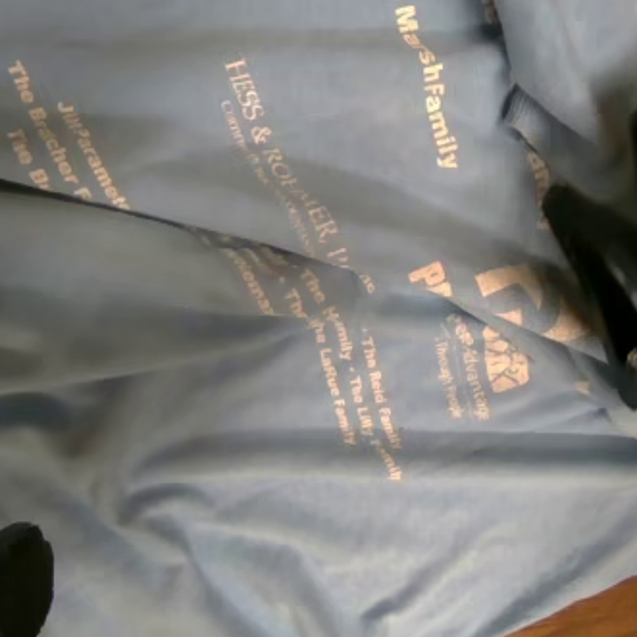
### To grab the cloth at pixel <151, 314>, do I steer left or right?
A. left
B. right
A. left

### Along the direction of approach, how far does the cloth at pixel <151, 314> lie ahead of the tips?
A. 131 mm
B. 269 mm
A. 131 mm

